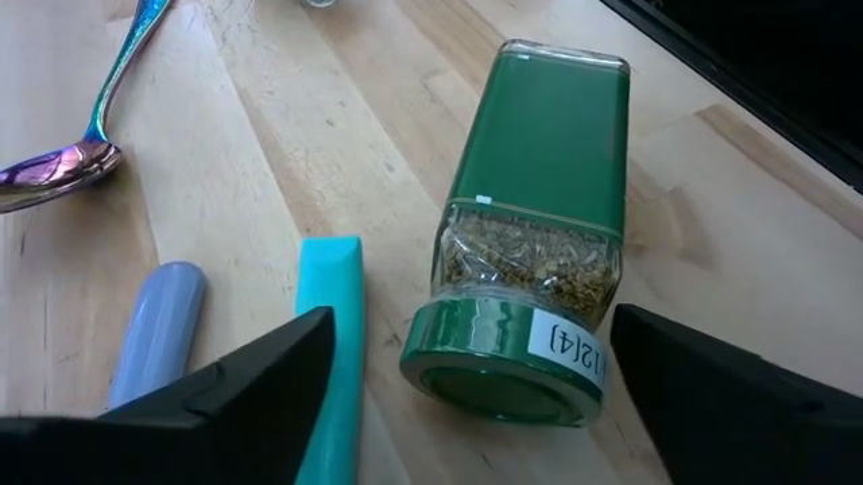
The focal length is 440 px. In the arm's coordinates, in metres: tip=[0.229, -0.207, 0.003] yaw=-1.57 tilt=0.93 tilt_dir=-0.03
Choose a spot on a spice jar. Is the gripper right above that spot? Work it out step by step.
Spice jar: pixel (504, 354)
Spot straight below the gripper: (475, 323)
Gap right in the picture ≈ 0.002 m
Gap up in the picture ≈ -0.016 m
Picture right, in the arm's axes = (cos(yaw), sin(yaw)) = (cos(-1.57), sin(-1.57)) = (0.001, -1.000)
Picture up, in the arm's axes = (-sin(yaw), cos(yaw)) = (1.000, 0.001)
Move = gap right × picture right + gap up × picture up = 0.002 × (0.001, -1.000) + (-0.016) × (1.000, 0.001) = (-0.016, -0.002) m
Goal = tip + move = (0.229, -0.207) + (-0.016, -0.002) = (0.213, -0.209) m
Distance to move = √((-0.016)² + (-0.002)²) = 0.016 m
Lined up (within 0.02 m)? 0.016 < 0.02, so yes
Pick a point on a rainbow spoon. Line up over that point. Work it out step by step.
Rainbow spoon: pixel (43, 177)
Spot straight below the gripper: (475, 323)
Gap right in the picture ≈ -0.138 m
Gap up in the picture ≈ 0.052 m
Picture right, in the arm's axes = (cos(yaw), sin(yaw)) = (cos(-1.57), sin(-1.57)) = (0.001, -1.000)
Picture up, in the arm's axes = (-sin(yaw), cos(yaw)) = (1.000, 0.001)
Move = gap right × picture right + gap up × picture up = -0.138 × (0.001, -1.000) + 0.052 × (1.000, 0.001) = (0.052, 0.138) m
Goal = tip + move = (0.229, -0.207) + (0.052, 0.138) = (0.281, -0.069) m
Distance to move = √(0.052² + 0.138²) = 0.147 m
Lined up already (within 0.02 m)? 0.147 ≥ 0.02, so no
